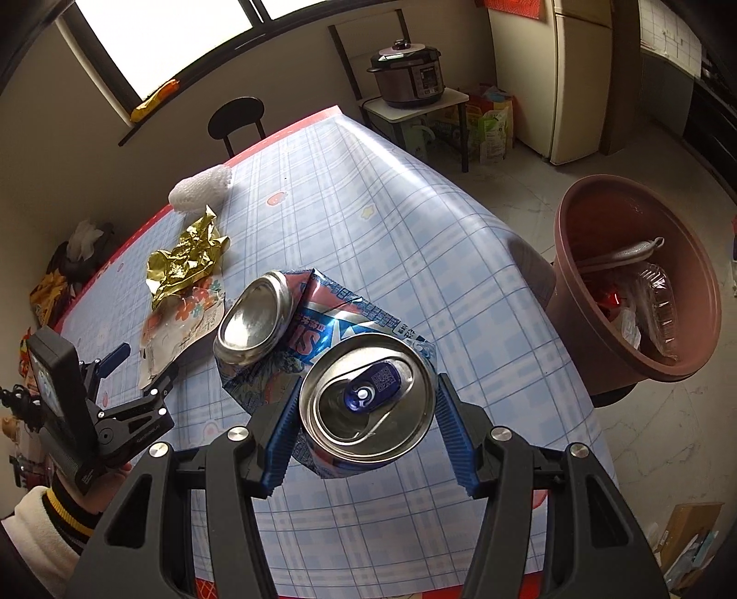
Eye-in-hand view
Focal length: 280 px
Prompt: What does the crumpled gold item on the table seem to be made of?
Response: Thin metallic foil or wrapper

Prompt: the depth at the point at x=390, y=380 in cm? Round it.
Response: around 10 centimeters

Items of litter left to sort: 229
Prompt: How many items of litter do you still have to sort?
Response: You still have 229 items of litter to sort.

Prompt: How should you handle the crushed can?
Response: Grip it firmly by its sides and keep it steady, taking care around any sharp edges and leftover liquid.

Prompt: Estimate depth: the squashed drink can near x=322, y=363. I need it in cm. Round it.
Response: around 10 centimeters

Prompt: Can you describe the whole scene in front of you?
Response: You are over a table with a blue and white plaid cover, with a crushed can between your gripper's jaws and crumpled gold wrapping lying further back. A reddish-brown bin with some rubbish in it stands to the right of the table. In the background there is a window, a dark chair and a cooking pot with a lid on a light-coloured seat.

